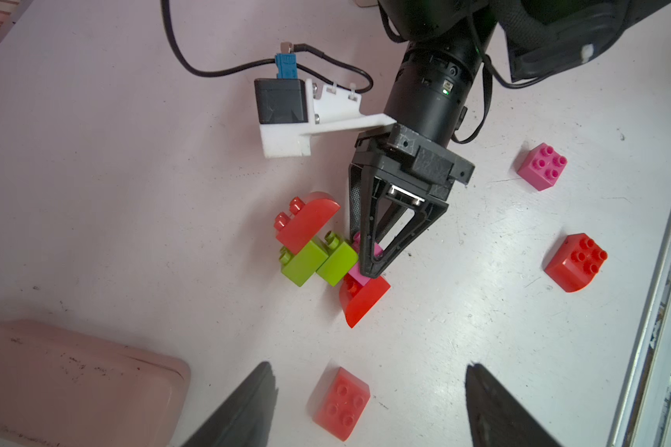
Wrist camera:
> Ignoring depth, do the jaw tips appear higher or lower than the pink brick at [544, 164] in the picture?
lower
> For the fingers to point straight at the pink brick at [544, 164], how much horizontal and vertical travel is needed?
right 0.178 meters, then up 0.025 meters
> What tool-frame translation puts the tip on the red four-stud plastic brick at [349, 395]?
left 0.015 meters, then down 0.130 meters, then forward 0.078 meters
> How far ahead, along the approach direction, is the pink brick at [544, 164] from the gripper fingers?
approx. 0.199 meters
